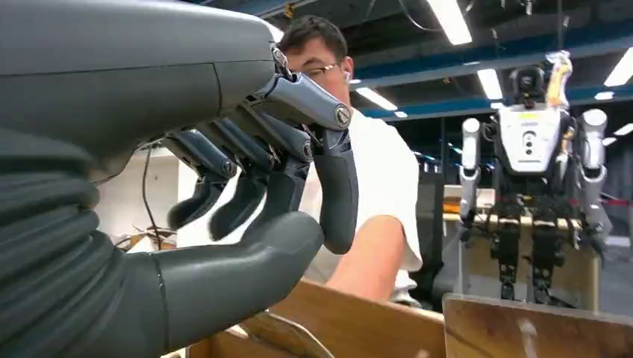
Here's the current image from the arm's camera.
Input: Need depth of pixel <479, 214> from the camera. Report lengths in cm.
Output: 191.1 cm
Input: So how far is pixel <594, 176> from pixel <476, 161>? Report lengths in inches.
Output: 20.6 in
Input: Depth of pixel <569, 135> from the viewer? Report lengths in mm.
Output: 1607 mm
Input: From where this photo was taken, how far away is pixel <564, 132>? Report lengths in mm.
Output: 1591 mm
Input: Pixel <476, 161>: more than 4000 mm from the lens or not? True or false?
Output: false
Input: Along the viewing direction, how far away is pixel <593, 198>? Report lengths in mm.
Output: 1560 mm
